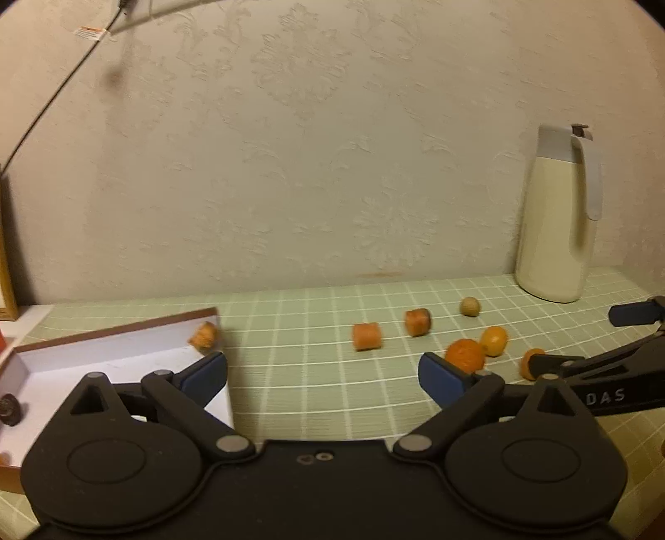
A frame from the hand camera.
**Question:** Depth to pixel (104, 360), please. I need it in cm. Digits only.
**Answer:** 31.5

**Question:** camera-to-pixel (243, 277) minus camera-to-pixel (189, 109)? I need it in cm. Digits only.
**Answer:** 11.6

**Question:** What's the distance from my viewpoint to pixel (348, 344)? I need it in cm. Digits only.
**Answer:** 35.1

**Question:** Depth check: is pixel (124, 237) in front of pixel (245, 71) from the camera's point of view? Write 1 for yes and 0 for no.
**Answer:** 0

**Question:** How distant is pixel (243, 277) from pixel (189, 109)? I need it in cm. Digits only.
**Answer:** 28.8

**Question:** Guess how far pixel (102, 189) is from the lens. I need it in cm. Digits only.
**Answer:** 41.8

